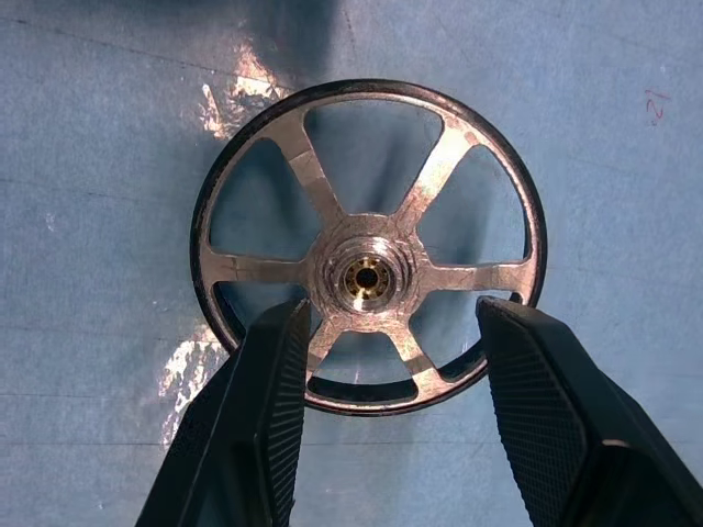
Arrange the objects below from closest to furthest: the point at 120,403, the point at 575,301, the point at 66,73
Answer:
the point at 66,73
the point at 120,403
the point at 575,301

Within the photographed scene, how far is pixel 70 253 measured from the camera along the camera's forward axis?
0.113 meters

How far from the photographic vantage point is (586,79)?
0.142 m

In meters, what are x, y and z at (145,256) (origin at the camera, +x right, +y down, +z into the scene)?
(-0.055, -0.002, 0.116)

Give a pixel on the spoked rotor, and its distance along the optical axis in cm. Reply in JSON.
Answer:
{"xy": [368, 275], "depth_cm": 10.6}

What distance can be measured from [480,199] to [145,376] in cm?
11.6

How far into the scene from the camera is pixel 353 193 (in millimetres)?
125

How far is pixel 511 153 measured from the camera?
0.105m

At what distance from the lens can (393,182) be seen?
0.128 metres

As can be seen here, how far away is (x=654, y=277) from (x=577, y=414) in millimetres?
142

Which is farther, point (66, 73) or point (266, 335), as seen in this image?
point (66, 73)

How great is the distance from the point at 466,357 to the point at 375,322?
33mm

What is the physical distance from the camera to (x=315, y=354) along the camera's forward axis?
0.363 ft

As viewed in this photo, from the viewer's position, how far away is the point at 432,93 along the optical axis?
0.332 ft

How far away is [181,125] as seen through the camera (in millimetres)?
112

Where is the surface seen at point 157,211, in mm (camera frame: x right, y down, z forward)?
(-50, -14, 114)

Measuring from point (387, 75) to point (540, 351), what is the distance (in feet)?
0.285

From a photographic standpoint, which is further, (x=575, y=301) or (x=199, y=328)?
(x=575, y=301)
